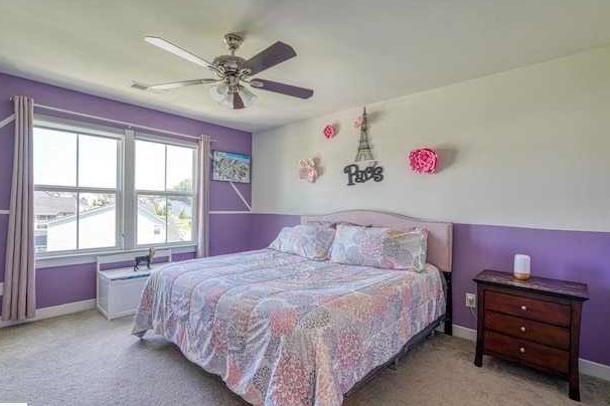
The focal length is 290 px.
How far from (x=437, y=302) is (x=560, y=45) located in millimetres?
2281

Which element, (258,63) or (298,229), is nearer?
(258,63)

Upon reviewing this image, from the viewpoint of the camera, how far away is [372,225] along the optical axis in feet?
11.3

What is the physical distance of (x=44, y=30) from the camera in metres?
2.10

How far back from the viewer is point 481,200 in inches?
112

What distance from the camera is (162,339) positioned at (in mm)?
2716

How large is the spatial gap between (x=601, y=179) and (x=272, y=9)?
2.73 metres

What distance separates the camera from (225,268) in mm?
2545

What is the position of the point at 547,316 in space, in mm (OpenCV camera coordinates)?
(1702, 798, 2099)

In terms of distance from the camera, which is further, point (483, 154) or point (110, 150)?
point (110, 150)

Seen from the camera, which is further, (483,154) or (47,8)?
(483,154)

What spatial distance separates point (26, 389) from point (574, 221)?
166 inches

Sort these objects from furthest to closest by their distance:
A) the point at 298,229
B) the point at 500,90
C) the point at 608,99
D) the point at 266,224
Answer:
the point at 266,224, the point at 298,229, the point at 500,90, the point at 608,99

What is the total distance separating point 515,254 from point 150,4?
11.1ft

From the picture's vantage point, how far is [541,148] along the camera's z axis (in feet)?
8.38

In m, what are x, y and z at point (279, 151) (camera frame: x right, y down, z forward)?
(-0.41, -0.82, 4.66)

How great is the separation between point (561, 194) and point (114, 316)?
14.5ft

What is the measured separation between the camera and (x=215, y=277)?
225 centimetres

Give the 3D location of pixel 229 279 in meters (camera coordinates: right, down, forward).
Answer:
(-0.58, 0.58, 2.21)

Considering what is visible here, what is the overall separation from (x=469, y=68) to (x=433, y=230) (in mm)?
1528

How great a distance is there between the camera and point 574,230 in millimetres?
2395

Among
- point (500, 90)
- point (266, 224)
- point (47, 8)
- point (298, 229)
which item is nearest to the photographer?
point (47, 8)

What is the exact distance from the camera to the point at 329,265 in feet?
9.47
